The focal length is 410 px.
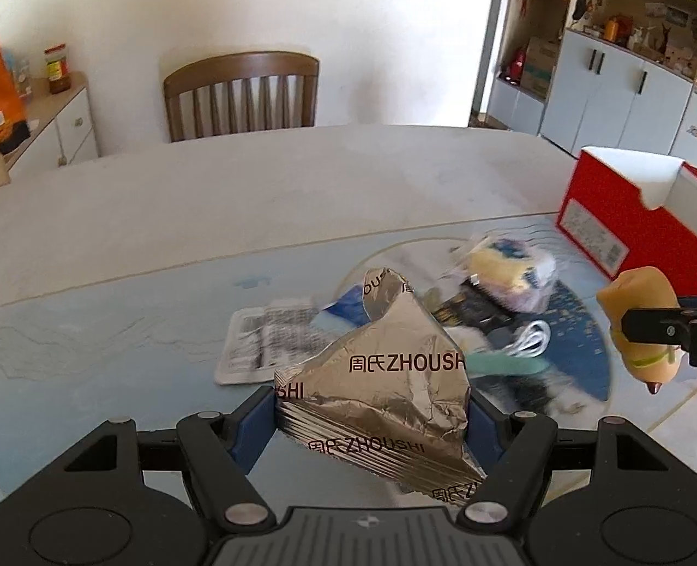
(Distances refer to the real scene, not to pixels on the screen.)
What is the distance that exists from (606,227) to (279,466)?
0.393 meters

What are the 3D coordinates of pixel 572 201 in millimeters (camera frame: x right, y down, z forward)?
(258, -97, 416)

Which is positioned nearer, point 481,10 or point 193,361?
point 193,361

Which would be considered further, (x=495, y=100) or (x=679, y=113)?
(x=495, y=100)

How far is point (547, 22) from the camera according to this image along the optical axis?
2.227 m

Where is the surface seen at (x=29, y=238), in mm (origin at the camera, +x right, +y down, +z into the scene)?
(-382, -57, 375)

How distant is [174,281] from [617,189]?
443 millimetres

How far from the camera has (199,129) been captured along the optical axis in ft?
3.417

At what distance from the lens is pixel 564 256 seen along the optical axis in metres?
0.410

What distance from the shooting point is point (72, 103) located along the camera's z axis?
782 millimetres

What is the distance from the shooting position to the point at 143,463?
85mm

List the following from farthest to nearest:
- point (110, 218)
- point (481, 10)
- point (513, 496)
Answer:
point (481, 10)
point (110, 218)
point (513, 496)

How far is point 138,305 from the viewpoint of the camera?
314 millimetres

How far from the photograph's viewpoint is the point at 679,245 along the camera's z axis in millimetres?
287

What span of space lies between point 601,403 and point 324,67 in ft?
3.881

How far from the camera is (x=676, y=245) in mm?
290

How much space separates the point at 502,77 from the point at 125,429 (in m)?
3.286

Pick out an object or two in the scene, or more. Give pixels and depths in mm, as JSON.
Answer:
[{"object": "table", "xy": [263, 205], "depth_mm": 436}, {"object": "foil packet", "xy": [388, 385], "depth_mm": 136}]
